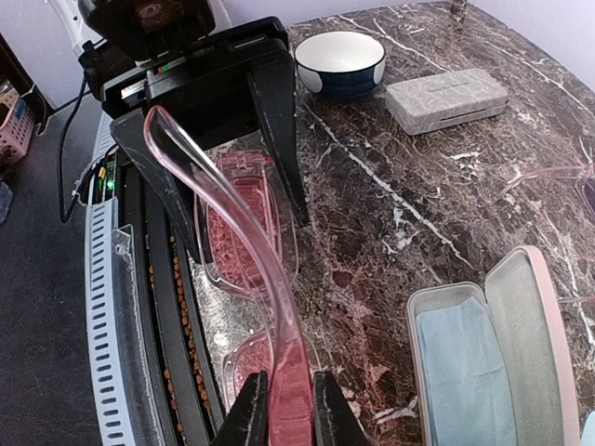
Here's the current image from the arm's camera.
Question: What's the camera depth reading for the point at column 374, row 286?
Answer: 25.9 centimetres

Question: Let me know whether the point at column 526, row 134 is farther from the camera than 10 centimetres.
Answer: yes

Question: Would the point at column 413, row 279 be more than 20 centimetres from the camera in this shot?
Answer: yes

